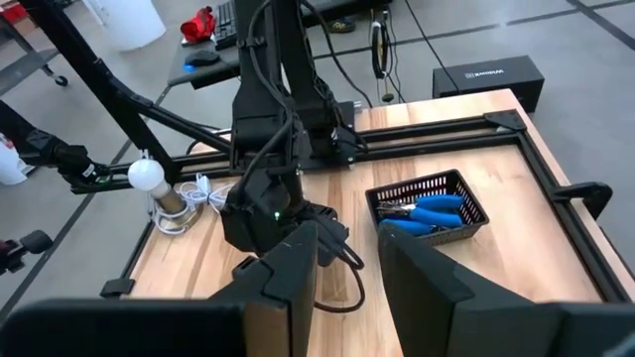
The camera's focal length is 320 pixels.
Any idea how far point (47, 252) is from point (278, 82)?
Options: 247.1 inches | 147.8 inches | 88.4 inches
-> 88.4 inches
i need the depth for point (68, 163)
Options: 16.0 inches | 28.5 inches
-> 28.5 inches
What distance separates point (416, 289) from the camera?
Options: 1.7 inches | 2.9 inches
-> 2.9 inches
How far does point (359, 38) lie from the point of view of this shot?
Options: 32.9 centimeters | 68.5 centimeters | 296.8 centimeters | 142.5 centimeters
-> 296.8 centimeters
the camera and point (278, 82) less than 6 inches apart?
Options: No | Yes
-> No
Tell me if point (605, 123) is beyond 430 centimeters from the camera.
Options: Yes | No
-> No
